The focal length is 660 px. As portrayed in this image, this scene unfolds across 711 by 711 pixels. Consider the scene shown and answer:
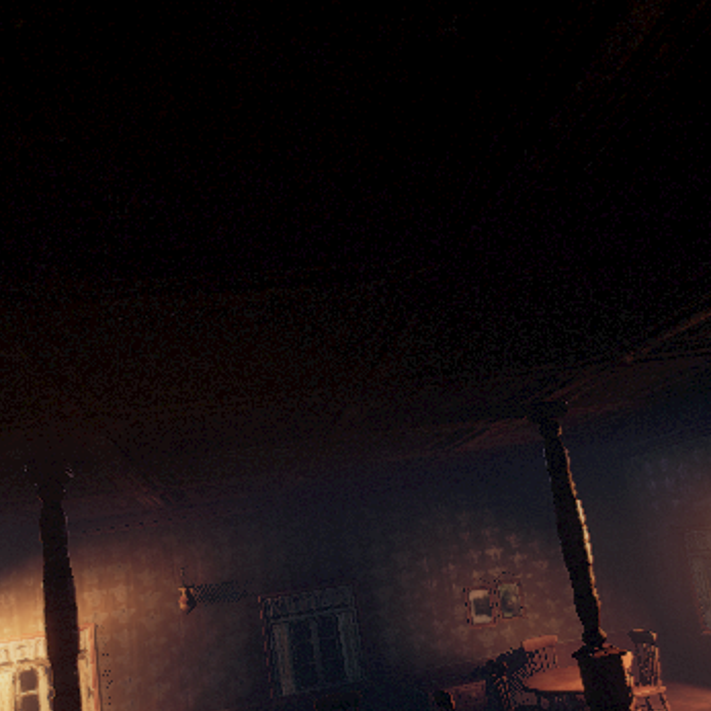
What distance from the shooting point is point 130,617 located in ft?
30.9

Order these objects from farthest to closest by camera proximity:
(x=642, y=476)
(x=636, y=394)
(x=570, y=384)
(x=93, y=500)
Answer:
(x=642, y=476)
(x=93, y=500)
(x=636, y=394)
(x=570, y=384)

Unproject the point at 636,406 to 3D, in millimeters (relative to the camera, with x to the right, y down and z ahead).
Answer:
(3100, 604, 7256)

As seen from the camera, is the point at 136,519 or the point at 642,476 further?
the point at 642,476

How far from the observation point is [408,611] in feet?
33.3

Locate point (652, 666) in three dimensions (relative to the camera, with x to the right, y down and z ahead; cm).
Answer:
(399, 420, 835)

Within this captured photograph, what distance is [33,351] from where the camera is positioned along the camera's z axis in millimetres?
2949

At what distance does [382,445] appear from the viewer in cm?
707

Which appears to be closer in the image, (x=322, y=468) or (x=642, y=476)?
(x=322, y=468)

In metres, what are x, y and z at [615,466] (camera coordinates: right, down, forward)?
(4.67, 2.04, 11.64)

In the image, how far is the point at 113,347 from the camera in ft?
10.0

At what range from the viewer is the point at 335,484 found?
10.0 m

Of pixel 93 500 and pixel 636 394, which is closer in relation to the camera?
pixel 636 394

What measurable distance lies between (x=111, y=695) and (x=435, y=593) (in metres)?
5.18

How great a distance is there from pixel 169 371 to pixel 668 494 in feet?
31.2

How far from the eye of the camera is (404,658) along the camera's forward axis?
9911 mm

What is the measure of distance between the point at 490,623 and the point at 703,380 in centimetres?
587

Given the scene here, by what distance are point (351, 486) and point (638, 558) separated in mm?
5254

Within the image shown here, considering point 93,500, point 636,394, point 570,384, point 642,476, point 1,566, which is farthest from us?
point 642,476

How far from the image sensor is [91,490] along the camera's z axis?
22.6 feet

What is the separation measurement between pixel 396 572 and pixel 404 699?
1.96 meters

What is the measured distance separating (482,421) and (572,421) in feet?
5.13

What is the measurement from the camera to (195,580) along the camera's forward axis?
9744 mm
